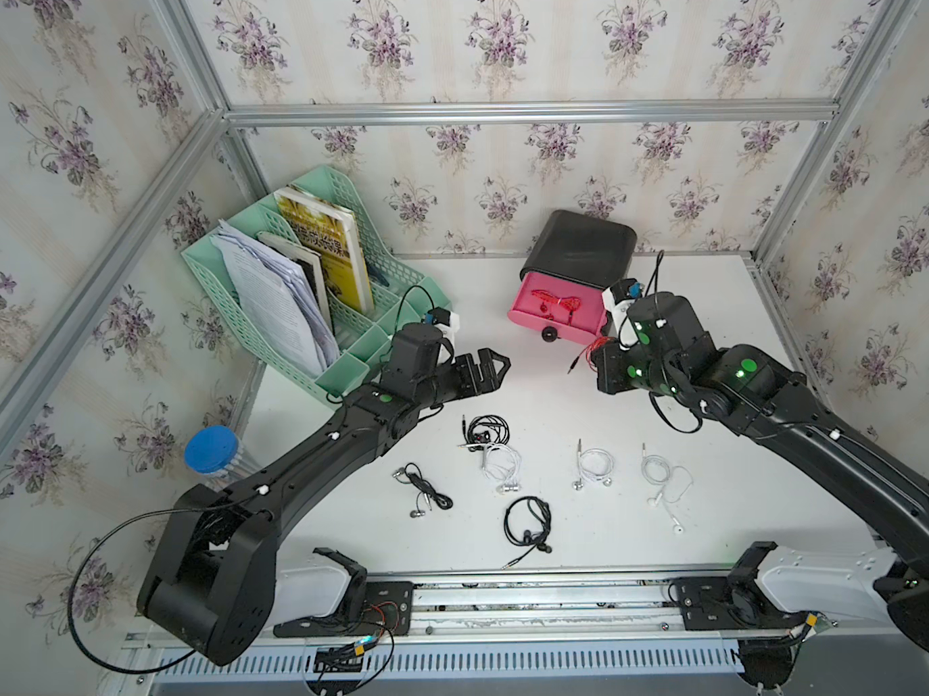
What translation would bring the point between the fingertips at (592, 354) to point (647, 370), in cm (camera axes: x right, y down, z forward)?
4.1, 0.4, -15.3
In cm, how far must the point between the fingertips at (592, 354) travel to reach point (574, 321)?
20.1
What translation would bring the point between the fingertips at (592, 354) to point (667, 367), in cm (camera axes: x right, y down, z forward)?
4.3, -0.9, -22.1
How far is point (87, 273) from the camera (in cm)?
66.3
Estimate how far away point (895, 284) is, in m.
0.867
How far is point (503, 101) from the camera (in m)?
0.972
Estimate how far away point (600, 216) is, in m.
1.199
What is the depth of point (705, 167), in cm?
109.6
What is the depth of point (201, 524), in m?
0.420
